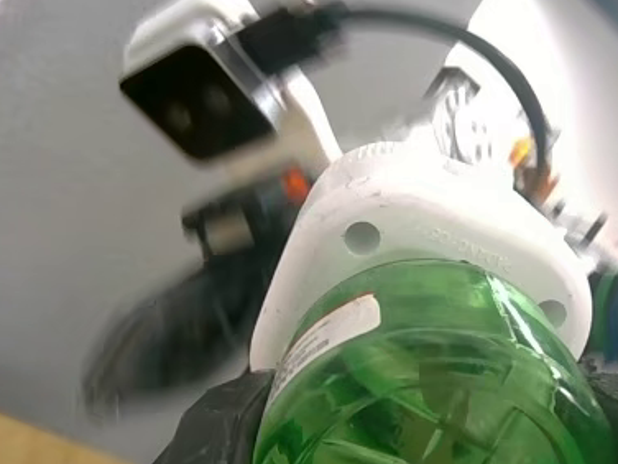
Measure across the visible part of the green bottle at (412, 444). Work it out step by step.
Real size ≈ 4.1 cm
Edges: (257, 444), (612, 444)
Apparent size = 612 − 257 = 355 px
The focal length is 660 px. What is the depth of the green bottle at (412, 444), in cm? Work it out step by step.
Distance from the camera = focal length × real size / apparent size = 660 × 4.1 / 355 = 7.6 cm
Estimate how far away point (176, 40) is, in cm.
18.7
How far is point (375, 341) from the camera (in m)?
0.073
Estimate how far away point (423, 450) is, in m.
0.074
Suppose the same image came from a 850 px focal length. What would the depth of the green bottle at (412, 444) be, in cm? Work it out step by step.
Distance from the camera = focal length × real size / apparent size = 850 × 4.1 / 355 = 9.8 cm
